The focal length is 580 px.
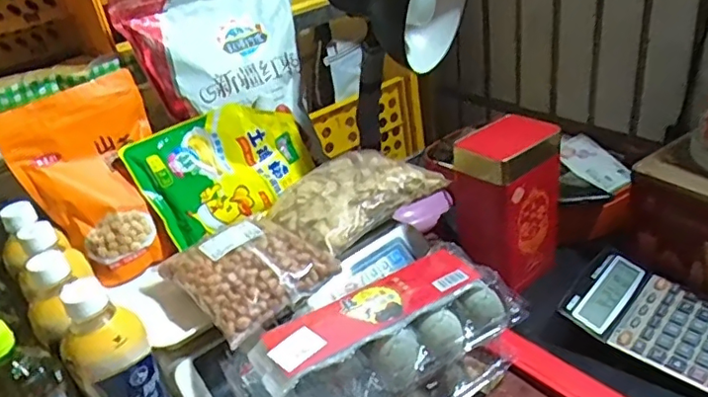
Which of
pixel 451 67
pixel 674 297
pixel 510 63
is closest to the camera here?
pixel 674 297

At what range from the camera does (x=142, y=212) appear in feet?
2.123

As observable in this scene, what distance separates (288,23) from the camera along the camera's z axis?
2.562 ft

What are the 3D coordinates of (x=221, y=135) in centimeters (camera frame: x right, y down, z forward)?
(-16.1, -7.7, 70.2)

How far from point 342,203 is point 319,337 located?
8.01 inches

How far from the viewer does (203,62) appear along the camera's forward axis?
717mm

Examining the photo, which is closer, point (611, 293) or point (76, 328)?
point (76, 328)

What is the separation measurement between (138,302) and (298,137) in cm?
28.4

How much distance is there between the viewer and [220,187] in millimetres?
680

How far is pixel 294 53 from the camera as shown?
780mm

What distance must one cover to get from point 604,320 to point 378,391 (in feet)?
0.848

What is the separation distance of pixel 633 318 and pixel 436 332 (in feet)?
0.760

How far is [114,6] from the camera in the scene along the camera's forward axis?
686 mm

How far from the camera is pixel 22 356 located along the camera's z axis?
44.8cm

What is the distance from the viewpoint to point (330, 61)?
976 mm

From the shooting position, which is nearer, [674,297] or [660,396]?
[660,396]

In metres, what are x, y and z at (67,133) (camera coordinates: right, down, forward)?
(-0.311, -0.070, 0.626)

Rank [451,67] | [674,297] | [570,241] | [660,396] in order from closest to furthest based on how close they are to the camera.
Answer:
[660,396] < [674,297] < [570,241] < [451,67]

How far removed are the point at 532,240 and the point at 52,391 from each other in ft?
1.612

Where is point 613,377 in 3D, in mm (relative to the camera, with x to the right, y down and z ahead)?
(253, 175, 560)

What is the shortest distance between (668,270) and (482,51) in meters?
0.520

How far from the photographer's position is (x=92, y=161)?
63.6 centimetres

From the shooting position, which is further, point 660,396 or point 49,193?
point 49,193
